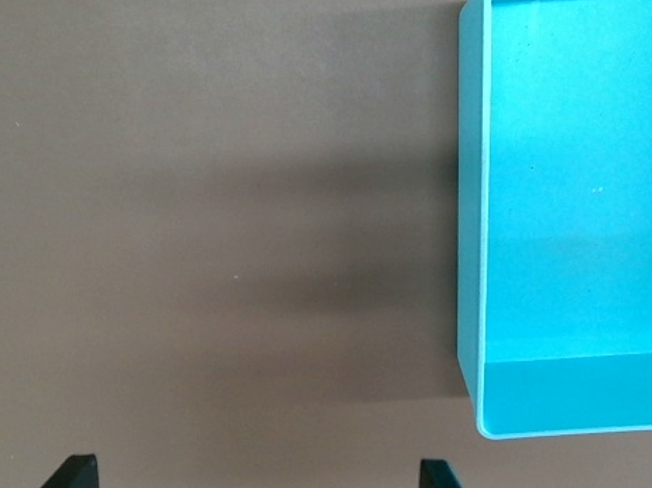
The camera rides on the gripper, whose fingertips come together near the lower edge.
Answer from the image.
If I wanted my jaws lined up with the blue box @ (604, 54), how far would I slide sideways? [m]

0.245 m to the right

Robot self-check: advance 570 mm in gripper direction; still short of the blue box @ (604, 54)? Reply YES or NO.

NO

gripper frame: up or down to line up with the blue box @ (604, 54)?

up

